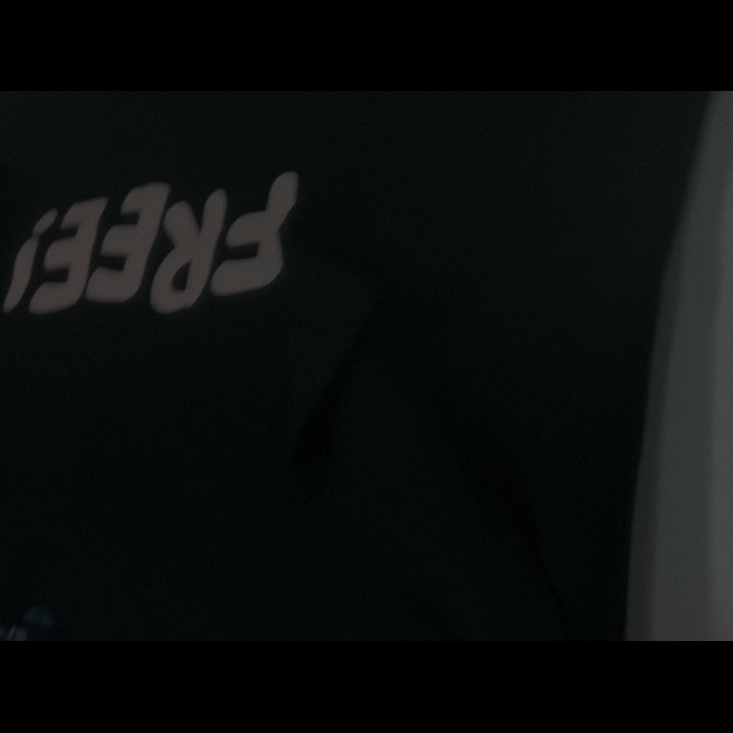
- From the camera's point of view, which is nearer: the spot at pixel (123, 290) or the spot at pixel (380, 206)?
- the spot at pixel (380, 206)
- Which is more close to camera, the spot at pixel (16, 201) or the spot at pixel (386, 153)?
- the spot at pixel (386, 153)
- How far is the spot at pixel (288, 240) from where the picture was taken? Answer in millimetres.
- 350 mm
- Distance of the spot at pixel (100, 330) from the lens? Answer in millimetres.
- 396 mm
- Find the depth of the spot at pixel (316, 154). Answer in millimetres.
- 361 mm
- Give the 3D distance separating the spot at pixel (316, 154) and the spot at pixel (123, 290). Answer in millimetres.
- 109 mm
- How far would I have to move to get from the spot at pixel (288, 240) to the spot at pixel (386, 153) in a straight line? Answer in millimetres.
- 51 mm
